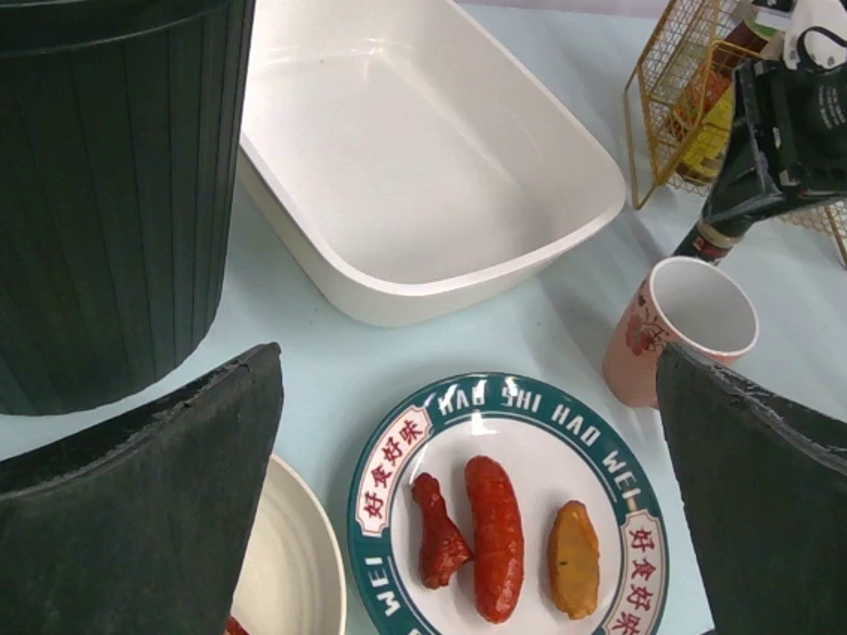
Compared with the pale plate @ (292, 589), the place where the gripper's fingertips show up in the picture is higher.
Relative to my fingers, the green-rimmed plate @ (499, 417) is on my right.
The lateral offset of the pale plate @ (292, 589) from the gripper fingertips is 4 in left.
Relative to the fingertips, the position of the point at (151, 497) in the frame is lower.
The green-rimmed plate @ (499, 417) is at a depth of 17 in.
